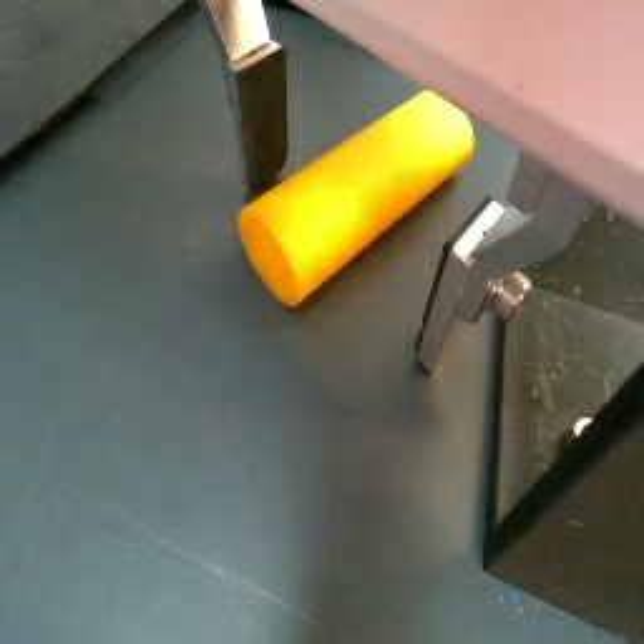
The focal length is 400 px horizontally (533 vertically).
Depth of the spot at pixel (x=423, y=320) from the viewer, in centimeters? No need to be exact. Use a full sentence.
Seen from the camera, the spot at pixel (x=423, y=320) lies at a depth of 13 centimetres.

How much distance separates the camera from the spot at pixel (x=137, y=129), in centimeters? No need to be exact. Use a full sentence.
From the viewpoint of this photo, the spot at pixel (x=137, y=129) is 19 centimetres away.

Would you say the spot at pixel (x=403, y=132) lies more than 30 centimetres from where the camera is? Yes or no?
no

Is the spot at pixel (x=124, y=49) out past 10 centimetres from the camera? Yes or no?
yes

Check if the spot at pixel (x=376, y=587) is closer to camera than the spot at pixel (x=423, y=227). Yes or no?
yes

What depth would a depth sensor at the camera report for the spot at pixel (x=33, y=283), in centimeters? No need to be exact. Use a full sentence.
The estimated depth of the spot at pixel (x=33, y=283) from the camera is 14 centimetres.

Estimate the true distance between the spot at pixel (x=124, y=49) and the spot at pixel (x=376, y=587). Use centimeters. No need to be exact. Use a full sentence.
As the crow flies, the spot at pixel (x=124, y=49) to the spot at pixel (x=376, y=587) is 23 centimetres.

